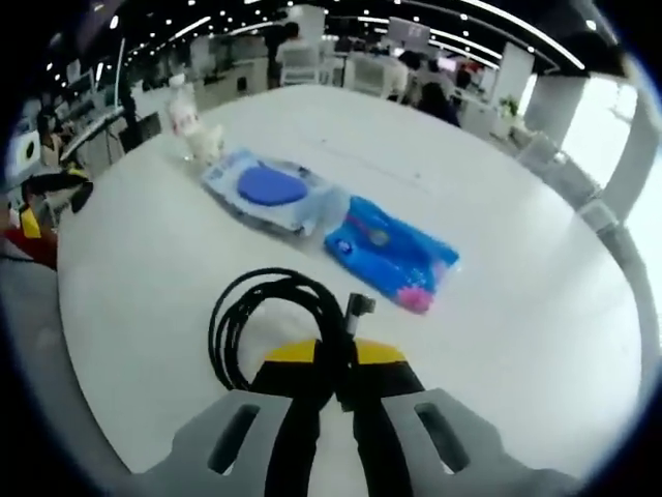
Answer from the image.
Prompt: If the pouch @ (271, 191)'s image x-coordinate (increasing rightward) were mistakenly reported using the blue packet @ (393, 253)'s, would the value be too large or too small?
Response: too large

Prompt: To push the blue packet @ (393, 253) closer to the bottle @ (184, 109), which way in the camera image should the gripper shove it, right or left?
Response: left

